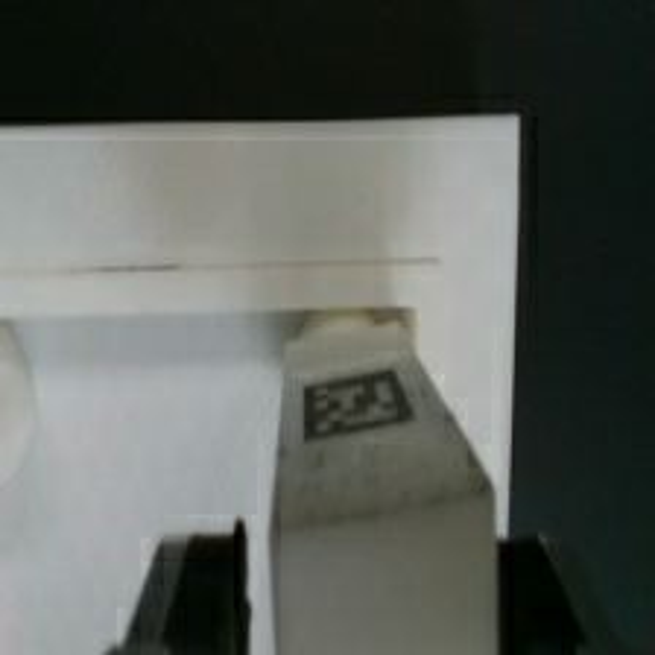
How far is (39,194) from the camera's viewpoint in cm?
11.5

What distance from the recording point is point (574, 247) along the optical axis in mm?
150

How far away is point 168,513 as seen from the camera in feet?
0.50

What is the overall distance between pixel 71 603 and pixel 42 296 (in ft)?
0.23

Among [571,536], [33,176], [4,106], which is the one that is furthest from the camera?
[571,536]

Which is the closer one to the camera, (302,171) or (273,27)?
(302,171)

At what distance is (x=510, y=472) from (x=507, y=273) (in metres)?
0.05

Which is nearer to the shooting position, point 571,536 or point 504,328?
point 504,328

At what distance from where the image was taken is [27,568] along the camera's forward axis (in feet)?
0.50

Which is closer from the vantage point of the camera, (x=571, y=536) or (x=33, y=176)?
(x=33, y=176)

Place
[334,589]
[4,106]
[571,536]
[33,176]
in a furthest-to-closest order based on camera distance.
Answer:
[571,536]
[4,106]
[33,176]
[334,589]

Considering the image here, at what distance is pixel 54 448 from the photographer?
0.15 meters

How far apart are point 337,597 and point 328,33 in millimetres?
105

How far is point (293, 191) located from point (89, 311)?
55 millimetres

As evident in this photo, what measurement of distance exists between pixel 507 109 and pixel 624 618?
11.3 centimetres

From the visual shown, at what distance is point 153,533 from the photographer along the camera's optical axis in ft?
0.51

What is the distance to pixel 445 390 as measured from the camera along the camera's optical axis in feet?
0.41

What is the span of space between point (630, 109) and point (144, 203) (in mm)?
146

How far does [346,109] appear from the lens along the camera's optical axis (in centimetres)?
14.2

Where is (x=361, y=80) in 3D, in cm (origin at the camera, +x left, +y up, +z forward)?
(-0.9, 4.2, 14.2)

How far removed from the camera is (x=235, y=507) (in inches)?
6.08

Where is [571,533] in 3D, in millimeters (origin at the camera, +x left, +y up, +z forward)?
(-84, -42, 163)

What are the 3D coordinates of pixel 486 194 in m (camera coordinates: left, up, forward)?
(-0.040, 0.019, 0.120)
